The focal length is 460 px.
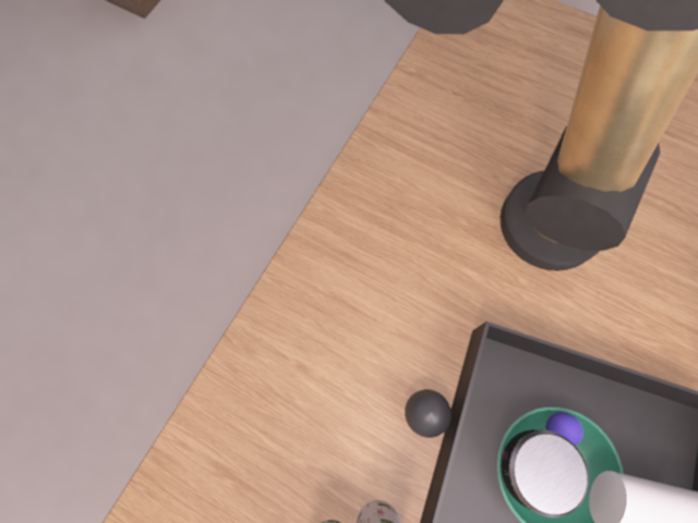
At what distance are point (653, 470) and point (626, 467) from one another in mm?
32

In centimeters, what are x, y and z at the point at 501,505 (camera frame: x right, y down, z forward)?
(18.3, 29.3, 55.0)

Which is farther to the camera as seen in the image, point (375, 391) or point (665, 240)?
point (665, 240)

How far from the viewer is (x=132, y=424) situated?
1384mm

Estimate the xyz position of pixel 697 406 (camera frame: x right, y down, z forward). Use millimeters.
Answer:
(430, 180, 566)

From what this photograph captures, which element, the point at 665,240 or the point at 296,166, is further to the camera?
the point at 296,166

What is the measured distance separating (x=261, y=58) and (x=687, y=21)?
171.9cm

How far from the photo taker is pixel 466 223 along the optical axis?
26.05 inches

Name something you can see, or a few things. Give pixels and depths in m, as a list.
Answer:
- ball [565,426]: 0.524 m
- can [544,472]: 0.485 m

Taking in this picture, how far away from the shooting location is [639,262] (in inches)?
25.11

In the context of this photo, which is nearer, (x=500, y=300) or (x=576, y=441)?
(x=576, y=441)

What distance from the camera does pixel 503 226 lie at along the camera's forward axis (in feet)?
2.11

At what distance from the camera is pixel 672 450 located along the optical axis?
563 millimetres

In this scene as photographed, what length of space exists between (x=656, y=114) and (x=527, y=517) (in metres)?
0.44

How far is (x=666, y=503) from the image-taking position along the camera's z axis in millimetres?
462

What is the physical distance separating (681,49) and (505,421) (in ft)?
1.43

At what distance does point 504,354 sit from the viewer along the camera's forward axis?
0.60 metres

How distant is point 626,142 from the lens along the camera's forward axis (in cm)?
40.5
